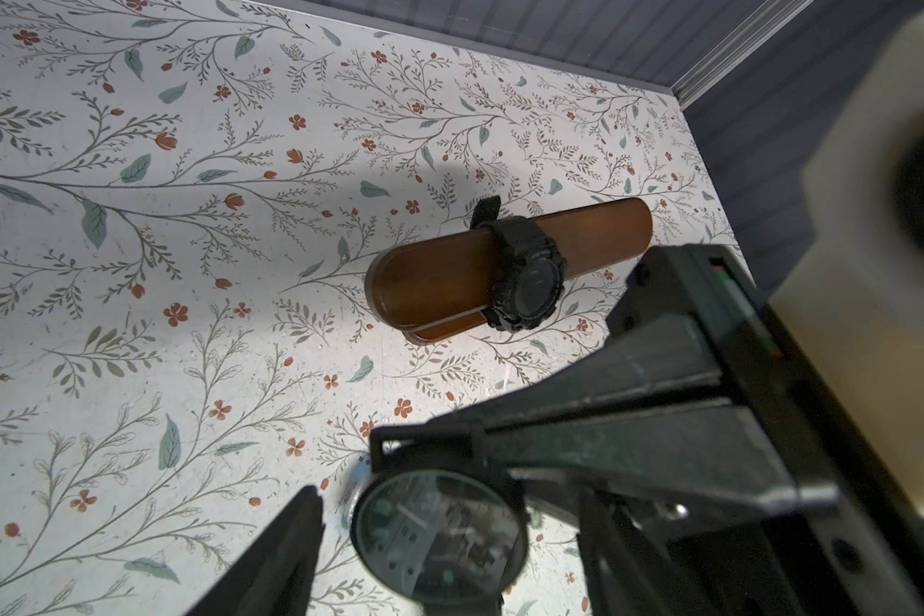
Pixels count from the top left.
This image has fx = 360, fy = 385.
In image terms, the vertical direction the round-faced watch must move to reach the stand at column 430, row 281 is up.
toward the round-faced watch, the camera-relative depth direction for the stand at column 430, row 281: closer
